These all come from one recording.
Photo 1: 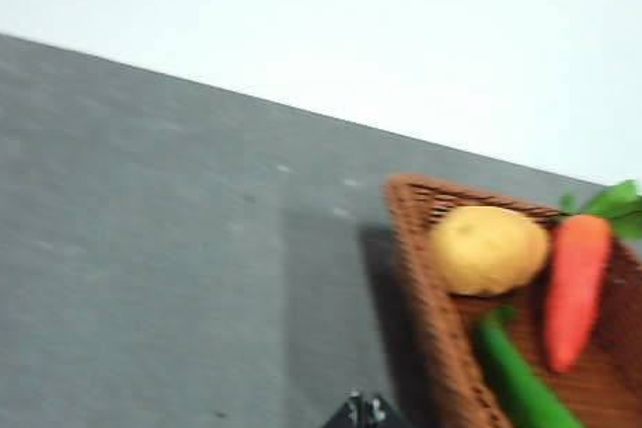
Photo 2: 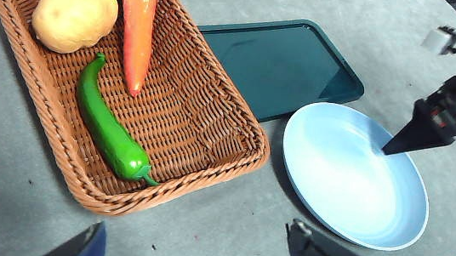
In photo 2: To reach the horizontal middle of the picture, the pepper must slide right.
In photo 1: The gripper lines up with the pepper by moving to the right.
